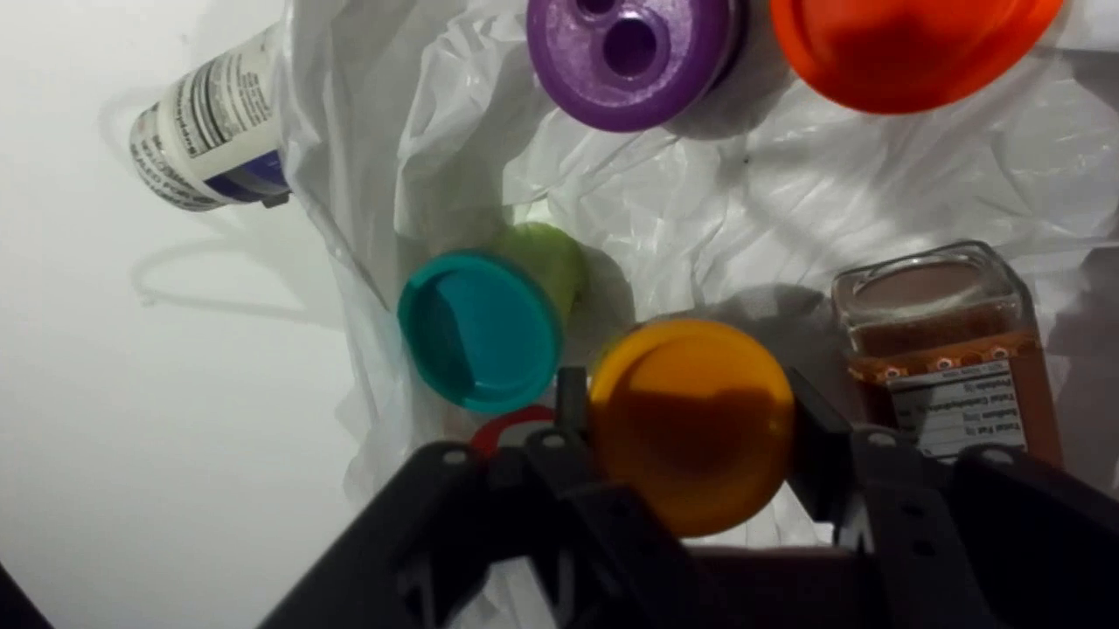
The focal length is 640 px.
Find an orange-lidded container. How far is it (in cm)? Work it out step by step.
Location: (691, 425)
Endpoints: (612, 348), (776, 491)
Size in pixels = sqrt((776 - 612)^2 + (491 - 348)^2) = 218 px
Physical size ≈ 4.9 cm
Distance = focal length * physical size / size in pixels = 640 * 4.9 / 218 = 14.4 cm
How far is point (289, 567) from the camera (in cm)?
37.4
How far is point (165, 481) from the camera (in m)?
0.38
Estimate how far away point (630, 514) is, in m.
0.10
